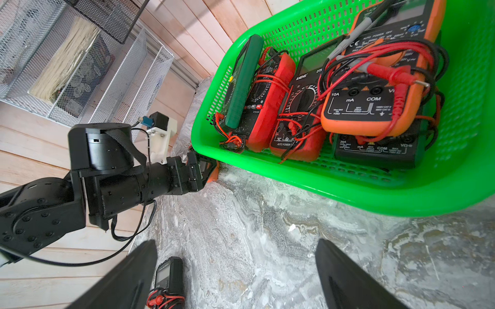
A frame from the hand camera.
Q1. If the gripper was sweeping leftward in the camera view to line up with the orange multimeter at <356, 113> and stopped now, which describes its error, stopped short or overshot?
A1. overshot

Q2. A person stands in front of the camera, facing it. Which of their hands, right or left, is nearer to the orange multimeter at <356, 113>?
A2. left

Q3. With x growing to the right, is centre_x minus the green basket at <349, 185>'s x less than zero?
A3. yes

